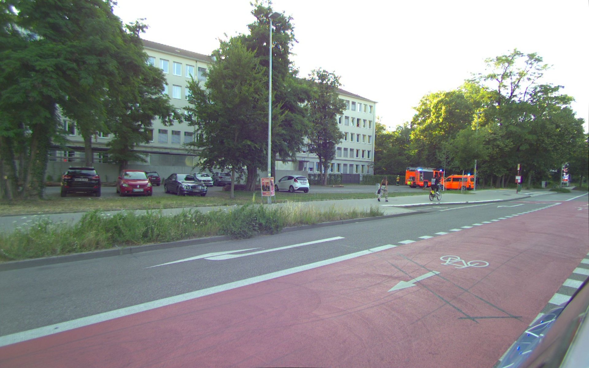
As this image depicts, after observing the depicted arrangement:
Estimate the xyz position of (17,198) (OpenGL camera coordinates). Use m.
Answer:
(-11.57, -0.75, -12.92)

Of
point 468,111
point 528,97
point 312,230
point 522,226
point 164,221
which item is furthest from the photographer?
point 468,111

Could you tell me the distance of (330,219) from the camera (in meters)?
10.6

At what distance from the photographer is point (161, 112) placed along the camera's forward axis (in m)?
33.2

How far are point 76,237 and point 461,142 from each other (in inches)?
1254

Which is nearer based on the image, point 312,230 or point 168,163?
point 312,230

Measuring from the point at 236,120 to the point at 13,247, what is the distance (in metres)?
12.6

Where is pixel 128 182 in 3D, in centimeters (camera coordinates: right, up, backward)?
(-957, -10, -1796)

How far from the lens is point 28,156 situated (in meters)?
13.3

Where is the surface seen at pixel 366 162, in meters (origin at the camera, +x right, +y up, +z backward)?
(16.72, 3.85, -66.91)

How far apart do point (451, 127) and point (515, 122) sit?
12.6 m

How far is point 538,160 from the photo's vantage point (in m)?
45.9

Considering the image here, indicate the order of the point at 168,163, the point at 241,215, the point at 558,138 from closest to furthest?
the point at 241,215 → the point at 168,163 → the point at 558,138

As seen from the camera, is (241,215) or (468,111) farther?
(468,111)

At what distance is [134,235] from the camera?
22.0 ft

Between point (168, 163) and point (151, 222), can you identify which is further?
point (168, 163)

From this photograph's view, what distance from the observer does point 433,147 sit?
2430 inches

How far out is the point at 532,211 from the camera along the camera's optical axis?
49.9ft

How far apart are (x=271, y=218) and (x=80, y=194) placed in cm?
1454

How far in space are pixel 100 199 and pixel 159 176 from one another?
15.4m

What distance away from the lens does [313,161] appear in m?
58.8

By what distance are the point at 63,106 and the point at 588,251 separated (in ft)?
60.3

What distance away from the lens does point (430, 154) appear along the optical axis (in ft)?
207
